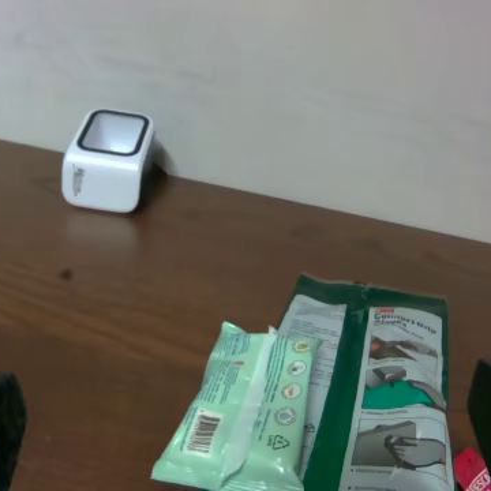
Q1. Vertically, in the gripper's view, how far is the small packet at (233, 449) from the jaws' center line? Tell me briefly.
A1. Should be 136 millimetres down.

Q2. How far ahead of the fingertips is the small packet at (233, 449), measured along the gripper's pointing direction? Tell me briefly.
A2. Looks like 105 millimetres.

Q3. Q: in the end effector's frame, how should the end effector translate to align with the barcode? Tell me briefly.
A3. About 19 millimetres to the left and 137 millimetres down.

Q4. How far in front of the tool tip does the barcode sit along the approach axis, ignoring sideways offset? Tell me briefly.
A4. Still 124 millimetres.

